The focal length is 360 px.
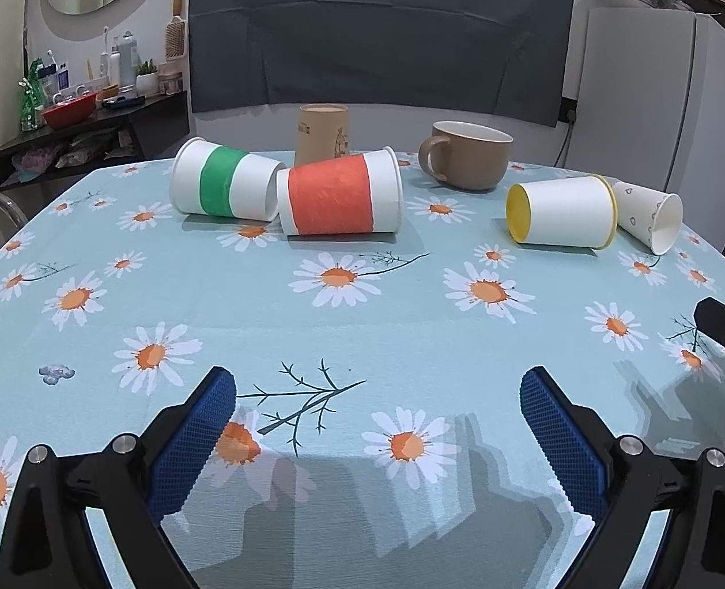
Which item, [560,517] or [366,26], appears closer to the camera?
[560,517]

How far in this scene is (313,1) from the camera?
2.311 ft

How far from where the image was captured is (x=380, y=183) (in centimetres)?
24.6

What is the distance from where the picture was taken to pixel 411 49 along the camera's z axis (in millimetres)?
809

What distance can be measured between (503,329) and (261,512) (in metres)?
0.169

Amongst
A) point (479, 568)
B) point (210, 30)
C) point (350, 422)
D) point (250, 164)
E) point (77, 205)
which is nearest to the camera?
point (479, 568)

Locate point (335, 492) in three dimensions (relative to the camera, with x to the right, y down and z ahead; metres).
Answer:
(-0.011, 0.079, 0.126)

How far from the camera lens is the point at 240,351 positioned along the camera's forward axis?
0.183 m

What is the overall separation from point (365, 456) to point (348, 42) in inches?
38.99

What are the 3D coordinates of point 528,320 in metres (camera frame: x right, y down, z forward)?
(0.108, 0.018, 0.214)

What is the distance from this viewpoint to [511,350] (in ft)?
0.632

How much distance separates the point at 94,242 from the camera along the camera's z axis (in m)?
0.264

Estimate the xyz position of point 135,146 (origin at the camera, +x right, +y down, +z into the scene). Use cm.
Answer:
(-53.1, -33.1, 64.5)

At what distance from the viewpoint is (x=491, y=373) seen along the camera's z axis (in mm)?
179

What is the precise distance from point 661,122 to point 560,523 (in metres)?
0.991

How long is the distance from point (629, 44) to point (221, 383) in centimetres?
119.6

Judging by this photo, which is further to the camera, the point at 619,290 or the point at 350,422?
the point at 619,290

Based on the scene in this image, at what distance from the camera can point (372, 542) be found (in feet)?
0.359

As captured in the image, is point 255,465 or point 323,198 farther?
point 323,198

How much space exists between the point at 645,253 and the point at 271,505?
422mm

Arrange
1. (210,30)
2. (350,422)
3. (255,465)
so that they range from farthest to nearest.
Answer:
(210,30)
(350,422)
(255,465)

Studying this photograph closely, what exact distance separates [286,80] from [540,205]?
2.817 feet

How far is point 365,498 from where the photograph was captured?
125 mm
